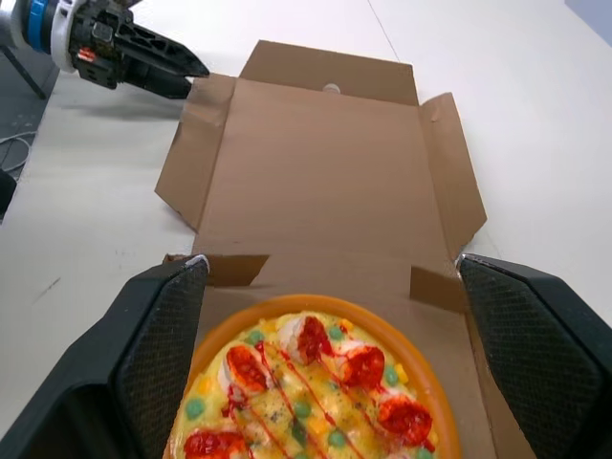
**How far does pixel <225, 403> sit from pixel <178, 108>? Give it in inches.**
11.1 inches

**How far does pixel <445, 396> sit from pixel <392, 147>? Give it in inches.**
9.5 inches

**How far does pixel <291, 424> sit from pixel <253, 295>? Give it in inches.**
3.5 inches

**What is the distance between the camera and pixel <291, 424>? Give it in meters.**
0.206 meters

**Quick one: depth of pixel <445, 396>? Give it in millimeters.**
227 millimeters

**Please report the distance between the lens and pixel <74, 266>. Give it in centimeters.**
26.7 centimeters

